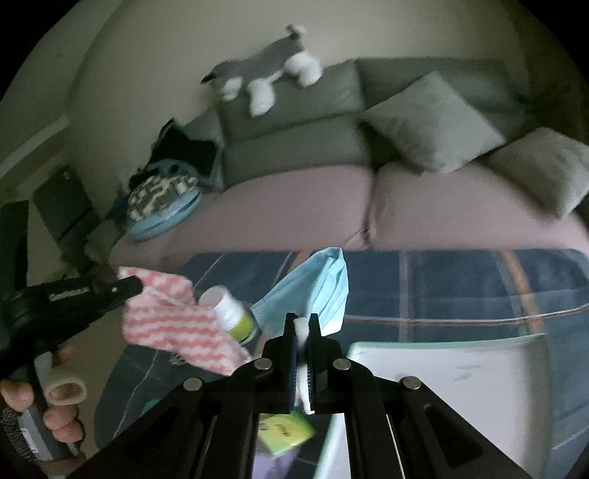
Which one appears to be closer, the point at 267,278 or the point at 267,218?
the point at 267,278

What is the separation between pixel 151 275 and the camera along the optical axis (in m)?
0.184

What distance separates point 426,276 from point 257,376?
13.72 inches

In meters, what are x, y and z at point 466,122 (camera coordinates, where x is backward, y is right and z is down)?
(-0.491, 0.557, -0.454)

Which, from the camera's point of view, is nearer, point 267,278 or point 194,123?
point 267,278

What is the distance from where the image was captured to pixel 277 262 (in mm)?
481

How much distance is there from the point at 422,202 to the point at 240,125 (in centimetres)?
96.8

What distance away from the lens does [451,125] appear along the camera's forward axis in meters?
0.510

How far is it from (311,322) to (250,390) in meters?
0.055

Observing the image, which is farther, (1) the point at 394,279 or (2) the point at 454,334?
(1) the point at 394,279

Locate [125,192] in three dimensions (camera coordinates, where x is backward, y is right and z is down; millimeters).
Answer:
(-1681, -1705, -667)

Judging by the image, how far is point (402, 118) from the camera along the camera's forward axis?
598 mm

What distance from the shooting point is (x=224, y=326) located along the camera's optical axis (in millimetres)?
315

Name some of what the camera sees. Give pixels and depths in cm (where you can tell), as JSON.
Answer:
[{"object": "white bottle", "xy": [230, 313], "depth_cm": 31.5}, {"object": "sofa", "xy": [295, 206], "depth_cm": 67.6}, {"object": "light blue face mask", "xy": [317, 291]}, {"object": "blue plaid rug", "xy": [460, 284], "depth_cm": 29.8}, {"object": "grey-and-white plush dog", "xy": [265, 70], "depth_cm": 80.3}]

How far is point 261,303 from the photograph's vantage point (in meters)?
0.156

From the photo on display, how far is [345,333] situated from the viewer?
1.017 ft

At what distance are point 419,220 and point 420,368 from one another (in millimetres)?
344

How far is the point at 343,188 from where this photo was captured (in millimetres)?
707
